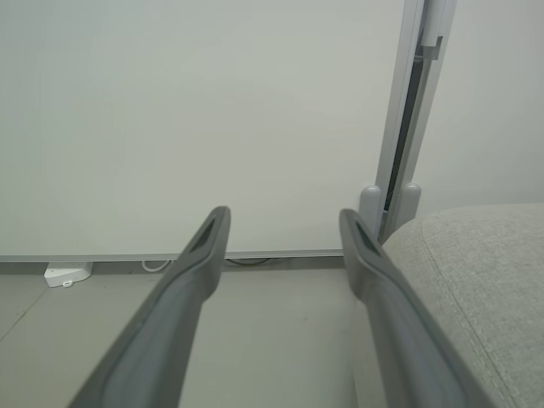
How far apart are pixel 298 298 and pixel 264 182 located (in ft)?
0.890

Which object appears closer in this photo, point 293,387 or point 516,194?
point 293,387

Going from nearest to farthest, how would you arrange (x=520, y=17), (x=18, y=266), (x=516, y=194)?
1. (x=520, y=17)
2. (x=516, y=194)
3. (x=18, y=266)

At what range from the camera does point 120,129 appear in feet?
1.594

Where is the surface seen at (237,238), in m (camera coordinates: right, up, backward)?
(-0.074, -0.074, -0.607)

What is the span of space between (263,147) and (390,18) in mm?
277

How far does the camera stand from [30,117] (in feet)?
1.559

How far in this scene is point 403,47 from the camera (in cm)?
41.1

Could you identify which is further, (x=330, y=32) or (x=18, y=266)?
(x=18, y=266)

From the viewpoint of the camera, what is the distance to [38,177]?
53.4 centimetres

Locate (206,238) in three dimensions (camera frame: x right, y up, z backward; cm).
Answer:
(-2.1, -1.1, -9.1)

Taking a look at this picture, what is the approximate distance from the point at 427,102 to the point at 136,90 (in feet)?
1.592

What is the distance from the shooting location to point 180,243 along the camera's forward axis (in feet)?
2.023

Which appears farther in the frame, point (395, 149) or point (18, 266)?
point (18, 266)

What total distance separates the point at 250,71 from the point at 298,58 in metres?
0.078

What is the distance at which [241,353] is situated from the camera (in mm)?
509

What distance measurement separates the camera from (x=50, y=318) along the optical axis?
0.586m

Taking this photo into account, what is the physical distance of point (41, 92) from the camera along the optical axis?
0.454 meters

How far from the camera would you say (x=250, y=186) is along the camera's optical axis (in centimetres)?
54.0

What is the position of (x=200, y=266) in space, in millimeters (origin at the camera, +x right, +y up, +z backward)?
(-20, -18, -81)

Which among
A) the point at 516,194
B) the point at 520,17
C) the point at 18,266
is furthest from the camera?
the point at 18,266

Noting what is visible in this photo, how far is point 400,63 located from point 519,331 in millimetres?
406

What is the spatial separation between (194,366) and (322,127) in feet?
1.561
